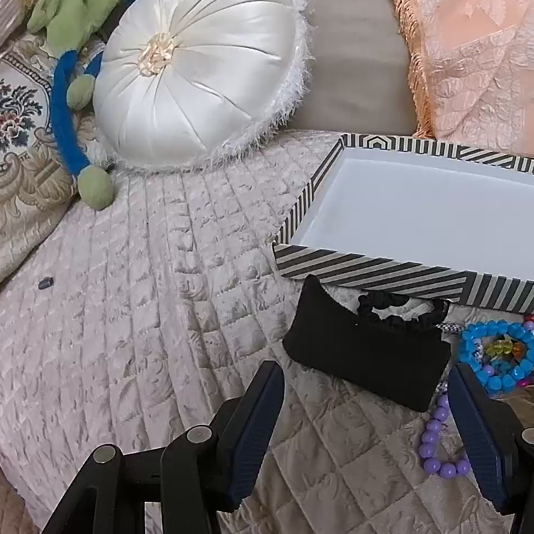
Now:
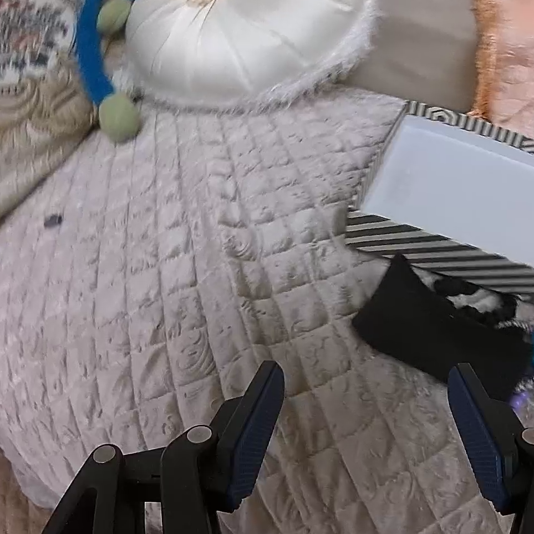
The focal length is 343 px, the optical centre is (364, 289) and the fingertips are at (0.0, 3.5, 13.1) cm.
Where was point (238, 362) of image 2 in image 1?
[189, 385]
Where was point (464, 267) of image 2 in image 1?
[390, 279]
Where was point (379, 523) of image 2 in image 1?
[313, 523]
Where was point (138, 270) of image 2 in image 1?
[115, 318]
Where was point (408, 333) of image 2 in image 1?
[324, 346]
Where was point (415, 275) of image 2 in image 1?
[326, 294]
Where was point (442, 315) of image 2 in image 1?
[361, 327]
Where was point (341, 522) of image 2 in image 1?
[278, 521]
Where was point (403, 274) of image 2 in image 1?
[316, 295]
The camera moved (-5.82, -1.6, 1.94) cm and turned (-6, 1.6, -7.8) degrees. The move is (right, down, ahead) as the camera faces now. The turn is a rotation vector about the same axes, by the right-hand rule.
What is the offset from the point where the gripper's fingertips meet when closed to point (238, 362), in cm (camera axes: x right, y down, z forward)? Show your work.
Same point in image 1: (189, 385)
Lens distortion: too large to triangulate
Depth ≈ 19.2 cm
Right of the camera ≈ -7.5 cm
Down from the camera ≈ 4.4 cm
Offset = (right, down, depth) - fingertips = (-7.5, 4.4, 19.2) - (0.0, 3.5, 13.1) = (-7.5, 0.9, 6.1) cm
Between the fingers? no
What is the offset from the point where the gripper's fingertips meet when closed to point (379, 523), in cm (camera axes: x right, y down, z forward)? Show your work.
Same point in image 1: (313, 523)
Lens distortion: too large to triangulate
Depth ≈ 14.9 cm
Right of the camera ≈ 0.8 cm
Down from the camera ≈ 12.3 cm
Offset = (right, down, depth) - fingertips = (0.8, 12.3, 14.9) - (0.0, 3.5, 13.1) = (0.8, 8.8, 1.8) cm
Between the fingers? no
